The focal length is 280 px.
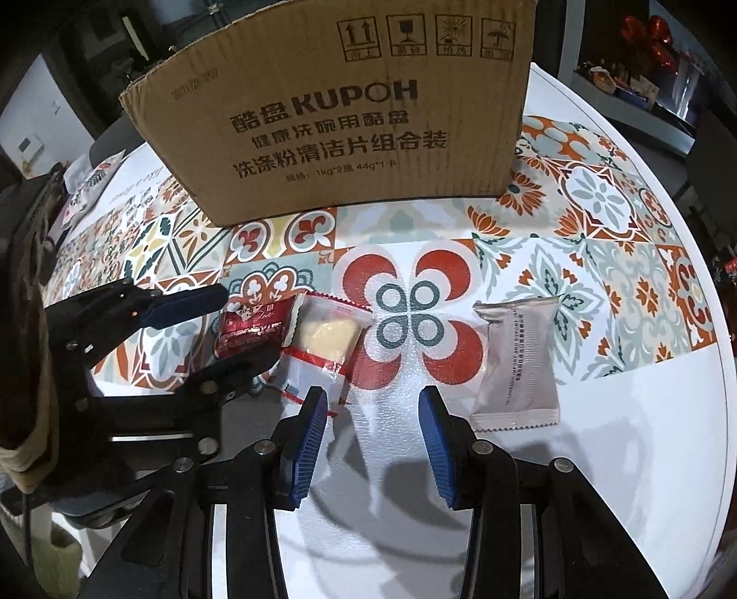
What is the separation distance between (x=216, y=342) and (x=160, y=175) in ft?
1.154

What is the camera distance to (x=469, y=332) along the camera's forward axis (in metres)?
0.148

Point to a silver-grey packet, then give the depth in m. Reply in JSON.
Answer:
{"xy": [518, 357], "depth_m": 0.115}

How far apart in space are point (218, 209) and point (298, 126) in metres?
0.102

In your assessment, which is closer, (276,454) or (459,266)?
(276,454)

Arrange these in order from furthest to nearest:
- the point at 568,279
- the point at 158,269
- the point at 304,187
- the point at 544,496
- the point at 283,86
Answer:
the point at 158,269, the point at 304,187, the point at 568,279, the point at 283,86, the point at 544,496

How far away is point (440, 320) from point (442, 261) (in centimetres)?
3.9

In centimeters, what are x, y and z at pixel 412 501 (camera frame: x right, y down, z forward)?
(2.0, 9.1, 11.9)

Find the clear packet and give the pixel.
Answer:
(325, 343)

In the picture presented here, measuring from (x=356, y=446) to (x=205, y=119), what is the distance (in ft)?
0.656

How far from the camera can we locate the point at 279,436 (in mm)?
88

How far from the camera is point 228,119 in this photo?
115 mm

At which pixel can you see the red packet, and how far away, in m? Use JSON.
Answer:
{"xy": [254, 325], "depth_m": 0.148}

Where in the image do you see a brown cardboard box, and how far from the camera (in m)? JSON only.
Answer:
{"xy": [350, 106], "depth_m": 0.118}

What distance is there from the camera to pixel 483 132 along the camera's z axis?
0.423 feet

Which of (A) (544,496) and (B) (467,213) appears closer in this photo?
(A) (544,496)

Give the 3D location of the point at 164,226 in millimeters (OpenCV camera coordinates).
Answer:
(-232, -102, 241)

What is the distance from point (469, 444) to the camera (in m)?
0.081

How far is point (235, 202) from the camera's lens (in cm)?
18.3

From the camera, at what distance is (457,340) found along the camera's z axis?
14.8 cm

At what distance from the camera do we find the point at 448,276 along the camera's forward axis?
6.44 inches
